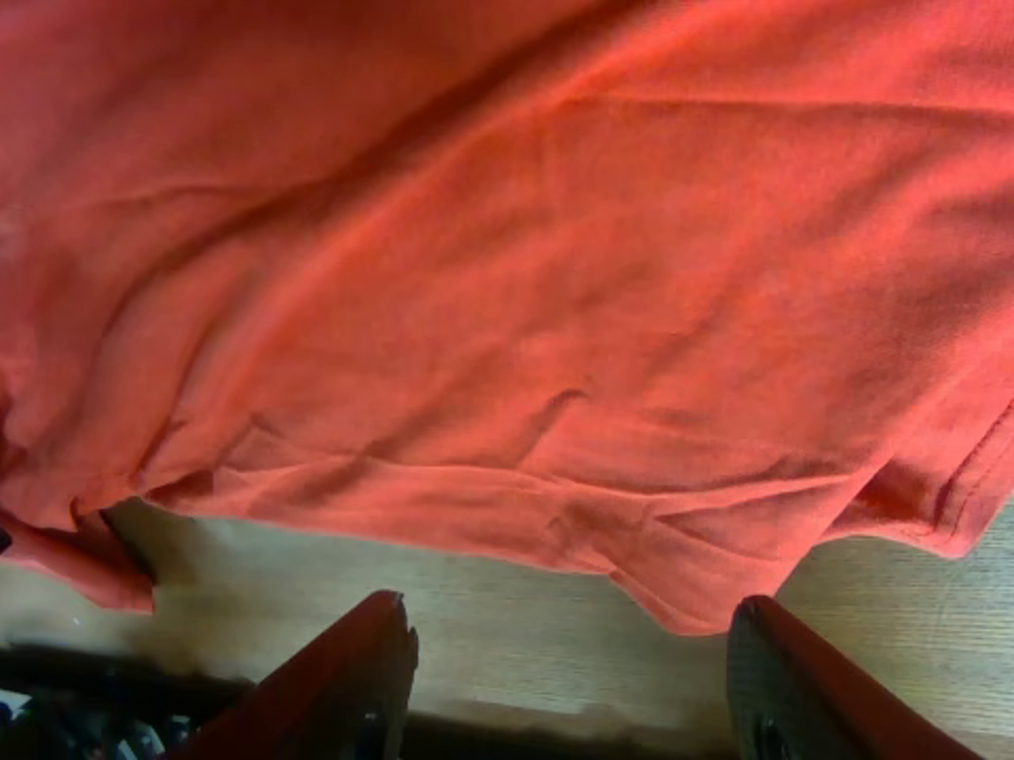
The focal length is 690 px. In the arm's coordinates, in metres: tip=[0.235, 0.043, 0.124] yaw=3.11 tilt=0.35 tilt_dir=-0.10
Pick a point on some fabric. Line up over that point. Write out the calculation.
Fabric: at (643, 294)
Spot straight below the gripper: (715, 338)
Gap right in the picture ~ -0.022 m
Gap up in the picture ~ 0.010 m
Picture right, in the arm's axes = (cos(yaw), sin(yaw)) = (cos(3.11), sin(3.11)) = (-1.000, 0.032)
Picture up, in the arm's axes = (-sin(yaw), cos(yaw)) = (-0.032, -1.000)
Move = gap right * picture right + gap up * picture up = -0.022 * (-1.000, 0.032) + 0.010 * (-0.032, -1.000) = (0.022, -0.011) m
Goal = tip + move = (0.235, 0.043) + (0.022, -0.011) = (0.257, 0.032) m
Length of the move = sqrt(0.022**2 + (-0.011)**2) = 0.025 m
Already lined up (within 0.02 m)? 0.025 >= 0.02, so no
